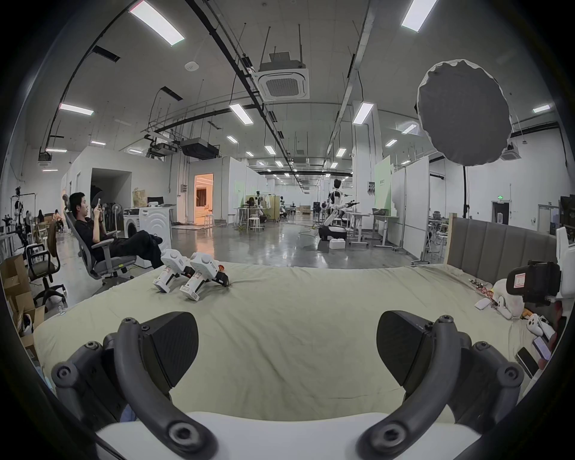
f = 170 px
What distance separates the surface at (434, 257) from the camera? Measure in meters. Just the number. 2.616
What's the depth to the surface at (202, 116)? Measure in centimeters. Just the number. 392.6
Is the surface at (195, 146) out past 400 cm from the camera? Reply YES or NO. YES
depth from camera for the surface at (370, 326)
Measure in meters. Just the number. 0.442
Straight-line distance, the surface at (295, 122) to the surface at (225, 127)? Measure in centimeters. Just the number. 300.2
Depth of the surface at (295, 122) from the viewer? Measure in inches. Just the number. 243.8
